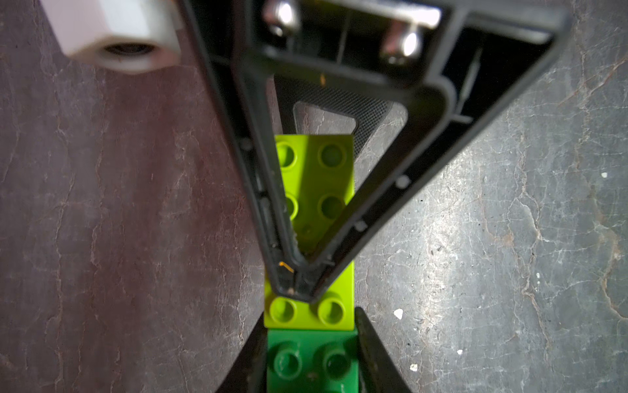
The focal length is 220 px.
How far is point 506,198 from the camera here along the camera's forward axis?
0.202m

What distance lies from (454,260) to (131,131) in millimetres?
335

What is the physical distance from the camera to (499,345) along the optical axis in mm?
201

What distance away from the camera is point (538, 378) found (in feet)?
0.652

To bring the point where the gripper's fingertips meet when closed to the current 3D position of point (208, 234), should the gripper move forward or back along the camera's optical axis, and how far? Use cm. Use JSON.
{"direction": "forward", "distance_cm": 12.2}

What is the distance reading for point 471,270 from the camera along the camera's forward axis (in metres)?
0.203

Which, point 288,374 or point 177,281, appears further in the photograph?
point 177,281

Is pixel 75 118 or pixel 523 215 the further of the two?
pixel 75 118

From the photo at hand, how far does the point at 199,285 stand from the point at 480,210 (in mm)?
276

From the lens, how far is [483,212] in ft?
0.666

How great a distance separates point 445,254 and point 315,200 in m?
0.180

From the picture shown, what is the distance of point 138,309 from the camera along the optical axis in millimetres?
221

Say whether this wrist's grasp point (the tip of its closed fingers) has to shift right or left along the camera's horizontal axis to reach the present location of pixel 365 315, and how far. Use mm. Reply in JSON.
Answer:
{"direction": "right", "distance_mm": 21}

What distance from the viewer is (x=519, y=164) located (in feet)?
0.661

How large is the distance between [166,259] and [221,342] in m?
0.094

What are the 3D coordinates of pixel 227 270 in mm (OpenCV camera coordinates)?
(-82, 69, 216)

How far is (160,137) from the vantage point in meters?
0.221

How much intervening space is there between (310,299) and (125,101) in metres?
0.270

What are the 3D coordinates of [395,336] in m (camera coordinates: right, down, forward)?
(0.078, 0.124, 0.206)

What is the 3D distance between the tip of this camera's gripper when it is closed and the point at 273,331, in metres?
0.021

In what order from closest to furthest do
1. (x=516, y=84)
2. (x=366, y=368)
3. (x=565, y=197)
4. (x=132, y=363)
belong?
(x=516, y=84) < (x=366, y=368) < (x=565, y=197) < (x=132, y=363)

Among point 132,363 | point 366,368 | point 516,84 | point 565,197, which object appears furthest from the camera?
point 132,363

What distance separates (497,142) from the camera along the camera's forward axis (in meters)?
0.203

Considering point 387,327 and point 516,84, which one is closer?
point 516,84

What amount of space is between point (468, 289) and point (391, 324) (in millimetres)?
77

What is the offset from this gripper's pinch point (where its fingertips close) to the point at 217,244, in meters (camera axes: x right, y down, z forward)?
(-0.093, -0.005, 0.122)

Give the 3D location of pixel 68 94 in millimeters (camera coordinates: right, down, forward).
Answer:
(-250, -96, 226)
